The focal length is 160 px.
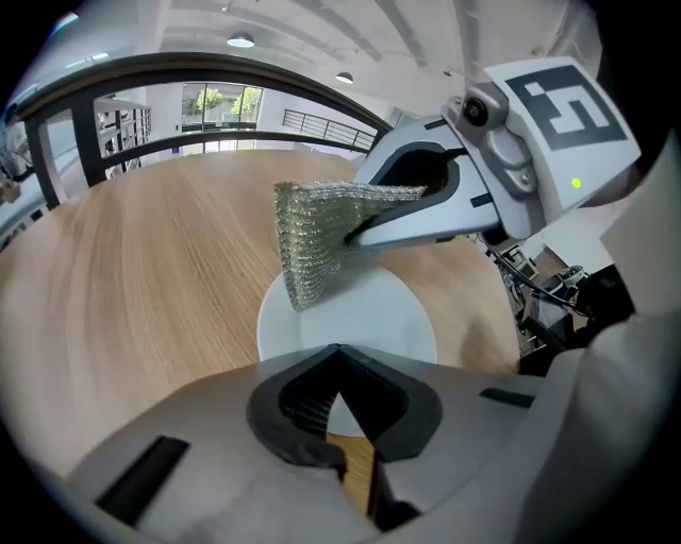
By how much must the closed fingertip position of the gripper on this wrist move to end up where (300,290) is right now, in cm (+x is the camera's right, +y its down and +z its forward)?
(-3.6, -3.7, 0.6)

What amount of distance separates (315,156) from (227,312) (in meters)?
0.607

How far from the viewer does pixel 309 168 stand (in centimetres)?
39.4

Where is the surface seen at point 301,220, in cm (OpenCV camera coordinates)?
(-1.9, -2.5, 7.9)

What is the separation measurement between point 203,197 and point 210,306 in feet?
0.611

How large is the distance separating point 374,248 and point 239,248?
135 millimetres

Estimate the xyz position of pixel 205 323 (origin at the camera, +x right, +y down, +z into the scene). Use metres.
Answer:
(-0.100, 0.041, 0.097)

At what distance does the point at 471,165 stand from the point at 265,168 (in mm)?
382

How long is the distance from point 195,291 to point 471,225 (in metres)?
0.207

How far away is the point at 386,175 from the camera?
0.373 feet

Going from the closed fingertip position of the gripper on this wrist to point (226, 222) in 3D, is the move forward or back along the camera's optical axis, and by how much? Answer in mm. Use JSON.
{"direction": "forward", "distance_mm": 59}

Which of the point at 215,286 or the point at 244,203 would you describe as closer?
the point at 215,286

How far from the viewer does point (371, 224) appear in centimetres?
11.3

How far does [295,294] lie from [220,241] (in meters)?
0.111

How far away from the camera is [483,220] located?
74mm

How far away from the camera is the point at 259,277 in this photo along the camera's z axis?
13.9cm

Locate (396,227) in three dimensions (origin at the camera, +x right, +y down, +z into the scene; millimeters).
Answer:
(40, -28, 106)

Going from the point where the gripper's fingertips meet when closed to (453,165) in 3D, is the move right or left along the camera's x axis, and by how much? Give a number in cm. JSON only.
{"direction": "right", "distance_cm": 6.7}

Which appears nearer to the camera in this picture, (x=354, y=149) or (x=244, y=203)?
(x=244, y=203)

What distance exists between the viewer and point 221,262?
0.134 metres

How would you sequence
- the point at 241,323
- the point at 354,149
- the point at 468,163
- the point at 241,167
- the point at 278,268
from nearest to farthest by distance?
the point at 468,163 → the point at 241,323 → the point at 278,268 → the point at 241,167 → the point at 354,149

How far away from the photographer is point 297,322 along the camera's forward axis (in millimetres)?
122

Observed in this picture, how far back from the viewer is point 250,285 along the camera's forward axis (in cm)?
13.2

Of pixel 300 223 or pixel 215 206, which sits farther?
pixel 215 206

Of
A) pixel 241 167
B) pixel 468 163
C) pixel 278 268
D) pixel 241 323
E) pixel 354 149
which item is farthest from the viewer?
pixel 354 149

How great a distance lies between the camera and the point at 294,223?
0.261 ft

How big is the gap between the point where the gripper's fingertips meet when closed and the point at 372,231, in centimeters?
8.3
